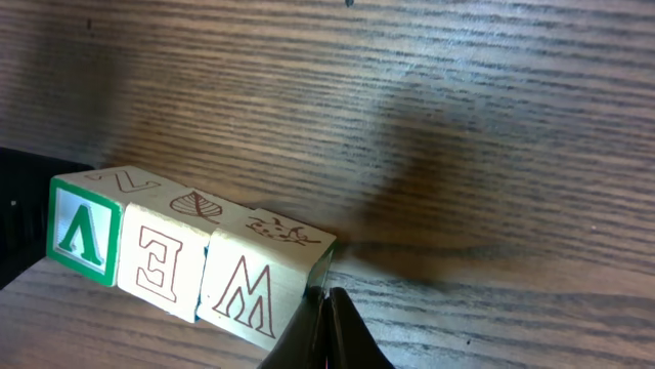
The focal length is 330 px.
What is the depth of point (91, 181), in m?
0.109
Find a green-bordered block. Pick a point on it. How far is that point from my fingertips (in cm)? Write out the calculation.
Where the fingertips would meet: at (323, 305), depth ≈ 9.5 cm
Green-bordered block: at (92, 195), depth ≈ 10.2 cm
Forward = object depth - fingertip depth = 10.2 - 9.5 = 0.7 cm
Right of the fingertips ≈ -7.2 cm
Down from the fingertips ≈ -3.1 cm
Straight-line distance = √(forward² + right² + down²) = √(0.7² + (-7.2)² + (-3.1)²) = 7.9 cm
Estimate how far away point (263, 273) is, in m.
0.091
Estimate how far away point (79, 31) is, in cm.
13.0
